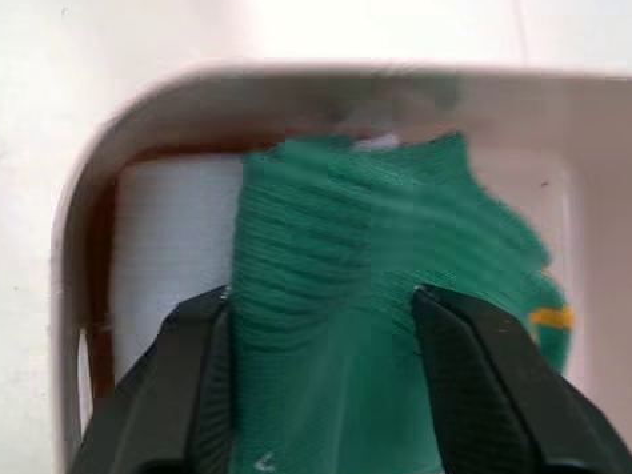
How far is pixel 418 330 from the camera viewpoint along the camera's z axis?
94 millimetres

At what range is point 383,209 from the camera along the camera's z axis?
86mm

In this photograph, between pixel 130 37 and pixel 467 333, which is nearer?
pixel 467 333

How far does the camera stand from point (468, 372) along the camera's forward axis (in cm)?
7.3

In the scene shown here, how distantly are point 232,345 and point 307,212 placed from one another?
2.4 centimetres

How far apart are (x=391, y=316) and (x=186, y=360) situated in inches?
1.86

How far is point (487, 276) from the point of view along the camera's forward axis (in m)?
0.126

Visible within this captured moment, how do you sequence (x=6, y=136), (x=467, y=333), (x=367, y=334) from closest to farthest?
1. (x=467, y=333)
2. (x=367, y=334)
3. (x=6, y=136)

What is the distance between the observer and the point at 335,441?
0.341 feet

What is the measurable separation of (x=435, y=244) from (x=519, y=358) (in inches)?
1.53

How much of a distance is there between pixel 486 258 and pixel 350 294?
4.8 cm

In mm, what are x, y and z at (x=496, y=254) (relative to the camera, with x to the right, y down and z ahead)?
(44, 4, 130)

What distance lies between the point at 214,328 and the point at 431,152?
6.4 cm

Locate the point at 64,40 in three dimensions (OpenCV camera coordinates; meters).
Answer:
(-0.086, -0.067, 0.172)

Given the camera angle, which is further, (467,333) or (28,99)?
(28,99)

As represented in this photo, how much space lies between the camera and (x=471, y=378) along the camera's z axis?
0.072 metres

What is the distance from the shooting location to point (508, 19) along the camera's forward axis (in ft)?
0.879

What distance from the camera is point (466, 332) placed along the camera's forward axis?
7.5cm

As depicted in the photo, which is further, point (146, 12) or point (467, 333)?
point (146, 12)

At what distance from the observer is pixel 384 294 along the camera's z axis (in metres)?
0.099

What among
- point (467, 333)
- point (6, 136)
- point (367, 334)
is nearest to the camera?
point (467, 333)

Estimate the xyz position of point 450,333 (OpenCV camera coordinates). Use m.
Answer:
(0.020, 0.015, 0.079)
